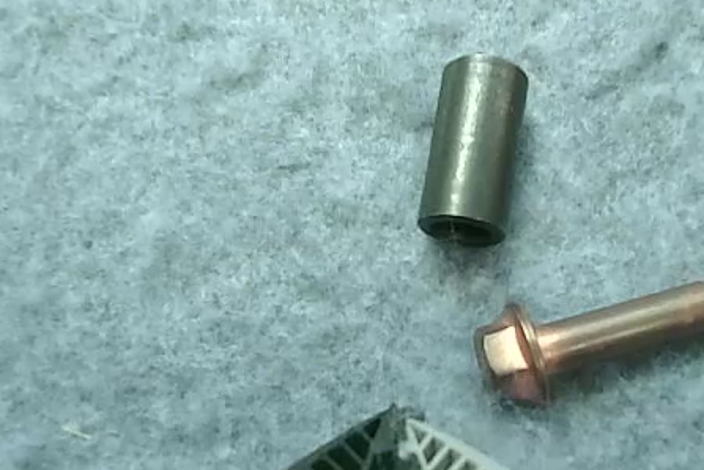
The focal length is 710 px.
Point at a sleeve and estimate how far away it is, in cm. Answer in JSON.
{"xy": [471, 149], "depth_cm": 13.6}
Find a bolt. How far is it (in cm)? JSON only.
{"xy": [660, 319], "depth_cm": 13.3}
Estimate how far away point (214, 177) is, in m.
0.153
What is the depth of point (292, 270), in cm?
14.8
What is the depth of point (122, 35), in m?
0.161
